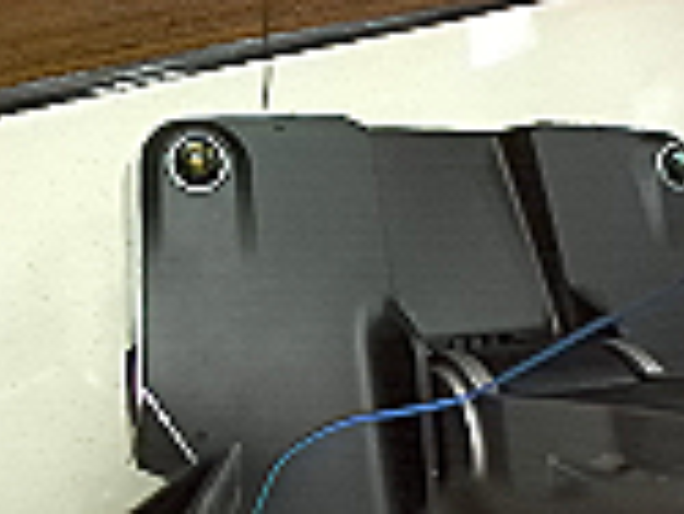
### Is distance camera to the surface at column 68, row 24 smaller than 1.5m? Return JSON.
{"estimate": true}

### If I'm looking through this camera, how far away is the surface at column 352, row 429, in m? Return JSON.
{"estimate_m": 0.406}

